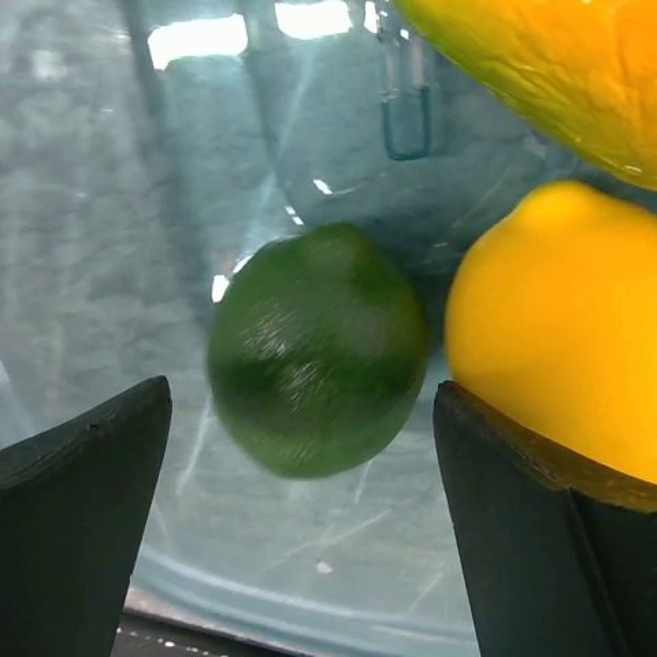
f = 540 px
check: width of the green lime at (x=319, y=349) < 20cm?
A. No B. Yes
B
what depth is the yellow lemon at (x=587, y=330) at
A. 5.9cm B. 8.5cm C. 17.5cm D. 12.2cm
D
Compare the depth of the green lime at (x=319, y=349) and the orange-yellow mango at (x=581, y=70); which is closer to the camera?
A. the orange-yellow mango B. the green lime
A
